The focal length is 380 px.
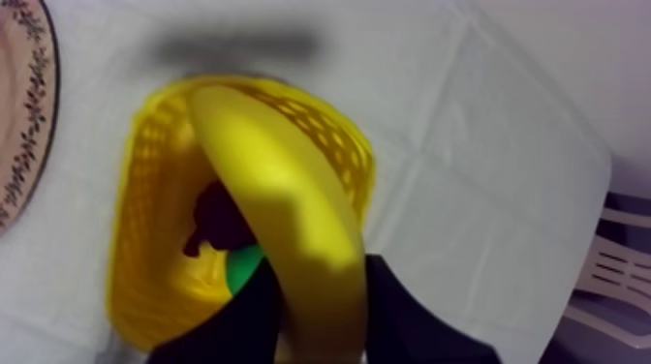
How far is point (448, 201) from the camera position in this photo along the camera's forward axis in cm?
43.6

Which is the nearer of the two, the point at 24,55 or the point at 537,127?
the point at 24,55

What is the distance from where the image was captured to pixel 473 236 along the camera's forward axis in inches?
18.17

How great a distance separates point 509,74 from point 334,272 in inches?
17.64

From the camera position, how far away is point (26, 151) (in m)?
0.25

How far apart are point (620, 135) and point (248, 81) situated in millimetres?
622

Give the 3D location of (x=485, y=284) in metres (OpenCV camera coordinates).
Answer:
(0.210, 0.141, 0.487)

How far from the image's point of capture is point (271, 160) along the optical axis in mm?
97

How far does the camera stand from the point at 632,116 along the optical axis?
0.46 meters

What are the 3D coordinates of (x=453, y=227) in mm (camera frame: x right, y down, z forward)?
(145, 53, 446)

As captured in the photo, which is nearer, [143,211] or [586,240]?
[143,211]

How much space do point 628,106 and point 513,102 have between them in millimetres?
210

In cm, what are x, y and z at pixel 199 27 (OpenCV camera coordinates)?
(-12.5, -14.3, 30.6)

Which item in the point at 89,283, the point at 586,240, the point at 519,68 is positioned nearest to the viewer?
the point at 89,283

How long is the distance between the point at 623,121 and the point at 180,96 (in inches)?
24.60

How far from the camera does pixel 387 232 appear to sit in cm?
40.9

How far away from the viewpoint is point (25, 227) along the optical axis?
0.875ft

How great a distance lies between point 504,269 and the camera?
497mm

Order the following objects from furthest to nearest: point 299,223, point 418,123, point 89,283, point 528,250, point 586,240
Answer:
point 586,240 > point 528,250 > point 418,123 > point 89,283 > point 299,223

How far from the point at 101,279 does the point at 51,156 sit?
4.94 inches

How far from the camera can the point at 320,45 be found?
1.151 feet

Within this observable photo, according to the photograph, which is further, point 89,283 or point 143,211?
point 89,283

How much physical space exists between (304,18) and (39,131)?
271 mm
